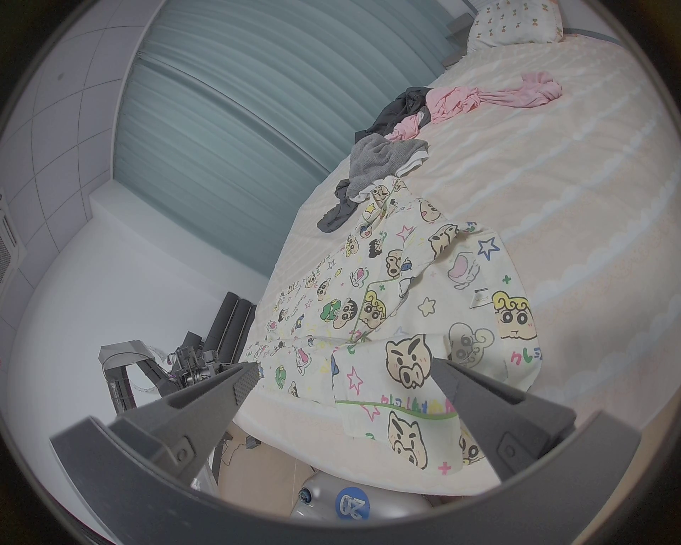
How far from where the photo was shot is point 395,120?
1.516ft

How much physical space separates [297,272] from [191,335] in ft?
5.824

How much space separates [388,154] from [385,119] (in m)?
0.247

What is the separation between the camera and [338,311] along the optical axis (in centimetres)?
31.7

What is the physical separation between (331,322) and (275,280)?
58.2cm

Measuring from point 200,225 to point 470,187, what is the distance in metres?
2.533

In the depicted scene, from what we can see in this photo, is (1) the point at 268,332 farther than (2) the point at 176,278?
No

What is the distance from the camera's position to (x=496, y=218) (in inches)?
6.54

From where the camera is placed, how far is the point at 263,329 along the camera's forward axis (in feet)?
1.995

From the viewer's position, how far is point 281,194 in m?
1.649

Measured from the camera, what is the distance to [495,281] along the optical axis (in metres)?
0.136

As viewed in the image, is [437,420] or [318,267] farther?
[318,267]

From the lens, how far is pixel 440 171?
0.277m

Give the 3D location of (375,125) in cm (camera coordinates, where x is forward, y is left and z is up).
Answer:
(50.3, -11.9, 48.9)

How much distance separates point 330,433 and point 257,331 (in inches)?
21.72

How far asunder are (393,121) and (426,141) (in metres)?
0.220

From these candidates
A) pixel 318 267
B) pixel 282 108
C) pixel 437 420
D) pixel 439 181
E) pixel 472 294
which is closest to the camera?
pixel 437 420

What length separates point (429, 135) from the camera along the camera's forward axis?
0.389 meters

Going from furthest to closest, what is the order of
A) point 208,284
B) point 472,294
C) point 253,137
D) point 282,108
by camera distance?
point 208,284 > point 253,137 > point 282,108 > point 472,294

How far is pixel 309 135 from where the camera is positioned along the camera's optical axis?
1.237 m

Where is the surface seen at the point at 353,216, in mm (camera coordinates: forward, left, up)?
(484, -37, 153)

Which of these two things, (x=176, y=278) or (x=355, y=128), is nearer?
(x=355, y=128)

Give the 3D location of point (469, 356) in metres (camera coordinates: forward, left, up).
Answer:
(0.127, -0.109, -0.070)
